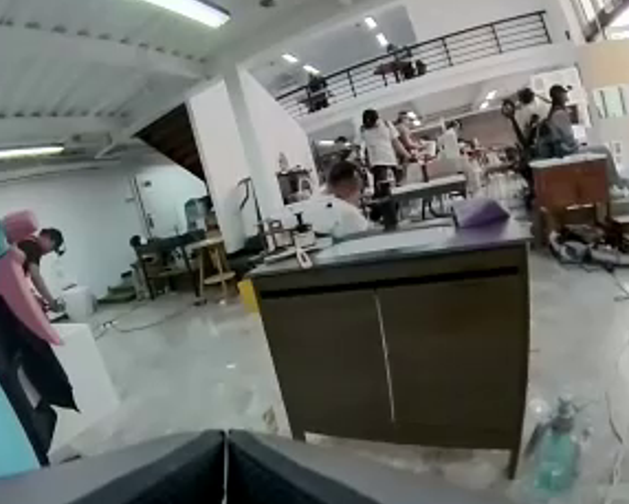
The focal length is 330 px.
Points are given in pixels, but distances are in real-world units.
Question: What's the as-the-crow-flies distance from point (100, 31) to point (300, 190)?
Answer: About 3.03m.

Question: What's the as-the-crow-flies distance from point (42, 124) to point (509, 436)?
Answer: About 5.05m.

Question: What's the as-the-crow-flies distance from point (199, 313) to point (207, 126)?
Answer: About 2.64m.

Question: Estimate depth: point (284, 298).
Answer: About 1.04m.

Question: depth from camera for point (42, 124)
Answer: About 3.14m.

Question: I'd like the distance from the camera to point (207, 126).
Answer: About 4.34m.

